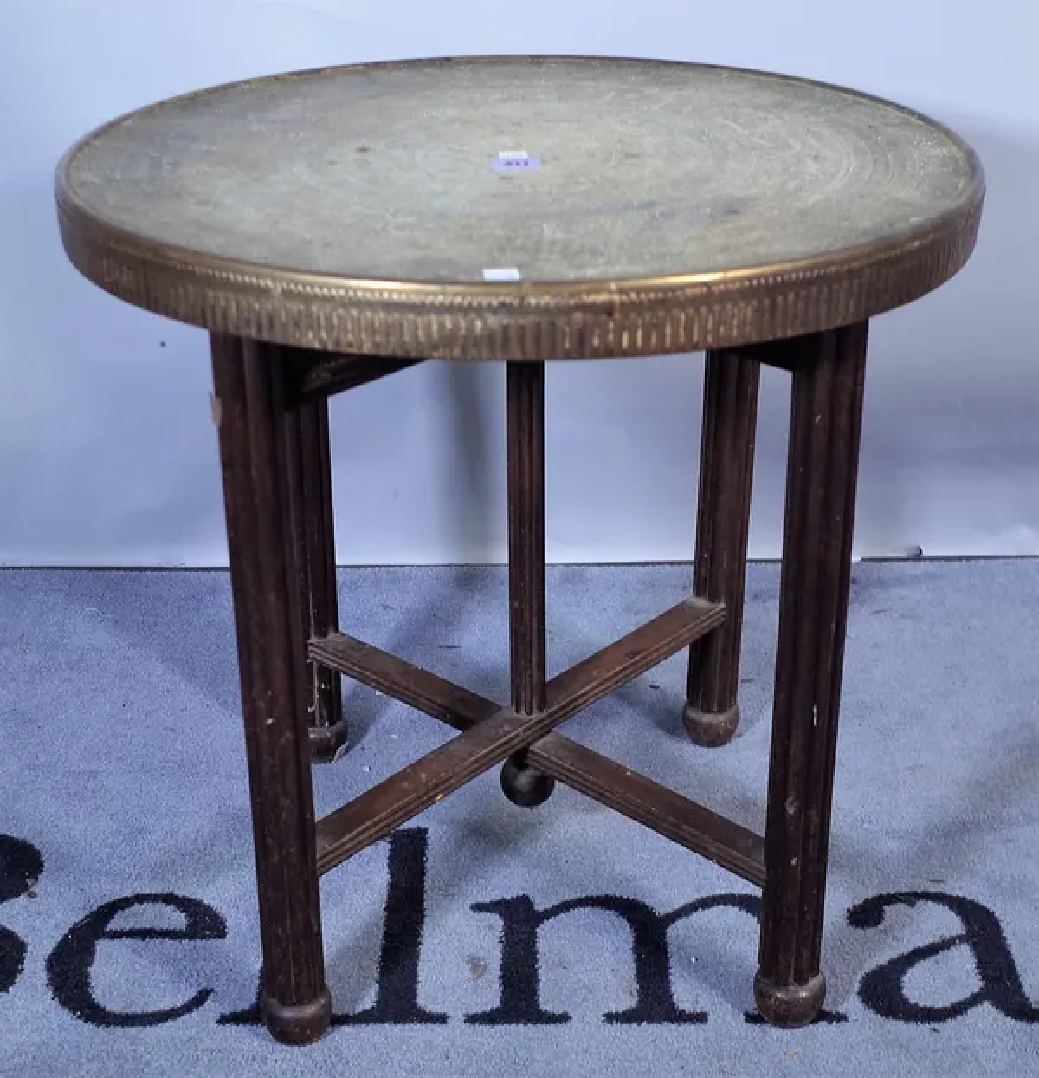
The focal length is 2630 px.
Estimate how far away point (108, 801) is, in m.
2.104
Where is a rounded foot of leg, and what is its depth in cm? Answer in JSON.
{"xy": [790, 1000], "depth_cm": 184.8}
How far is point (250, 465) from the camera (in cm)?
163.3
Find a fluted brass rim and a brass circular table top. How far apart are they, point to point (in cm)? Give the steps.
Fluted brass rim: pixel (520, 307), depth ≈ 146.9 cm
Brass circular table top: pixel (522, 210), depth ≈ 161.6 cm
Gap in the image plane ≈ 7.3 cm
Depth gap = 161.6 - 146.9 = 14.7 cm
Distance = √(gap in the image plane² + depth gap²) = √(7.3² + 14.7²) = 16.4 cm
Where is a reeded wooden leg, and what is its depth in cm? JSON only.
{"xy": [807, 671], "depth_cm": 173.7}
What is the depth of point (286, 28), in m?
2.251
